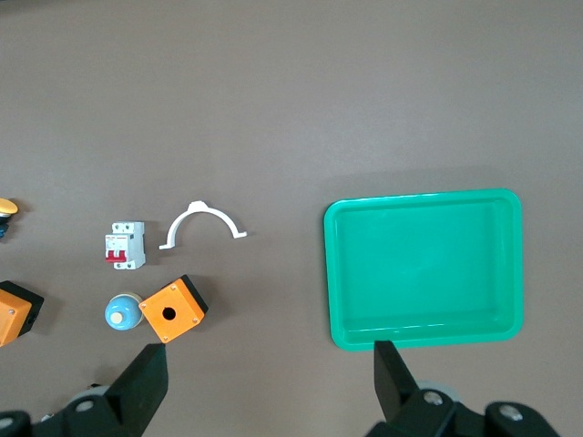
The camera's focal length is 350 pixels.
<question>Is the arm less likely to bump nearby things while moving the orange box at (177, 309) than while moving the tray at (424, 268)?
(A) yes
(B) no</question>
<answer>(A) yes</answer>
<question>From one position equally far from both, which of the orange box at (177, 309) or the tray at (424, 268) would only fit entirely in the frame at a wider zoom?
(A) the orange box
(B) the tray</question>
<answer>(B) the tray</answer>
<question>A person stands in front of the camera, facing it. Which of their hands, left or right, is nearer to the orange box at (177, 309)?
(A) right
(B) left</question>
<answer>(A) right</answer>
